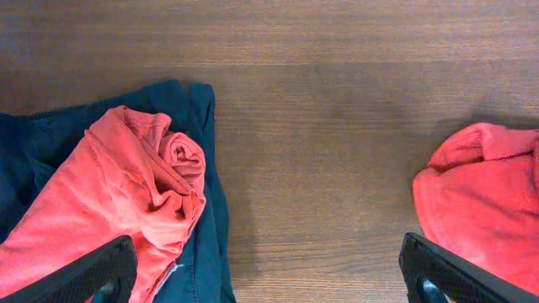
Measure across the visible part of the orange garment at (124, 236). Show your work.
True size ≈ 15.3 cm
Edge pixels: (49, 180), (169, 270)
Apparent size = sqrt((169 - 49)^2 + (270 - 180)^2) = 150 px
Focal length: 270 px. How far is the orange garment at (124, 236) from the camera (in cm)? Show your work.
Distance from the camera = focal length * true size / apparent size = 270 * 15.3 / 150 = 27.5 cm
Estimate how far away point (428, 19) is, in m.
0.395
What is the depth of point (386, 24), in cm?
39.7
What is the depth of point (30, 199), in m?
0.343
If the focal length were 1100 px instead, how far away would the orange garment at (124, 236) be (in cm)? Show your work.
Distance from the camera = focal length * true size / apparent size = 1100 * 15.3 / 150 = 112.2 cm
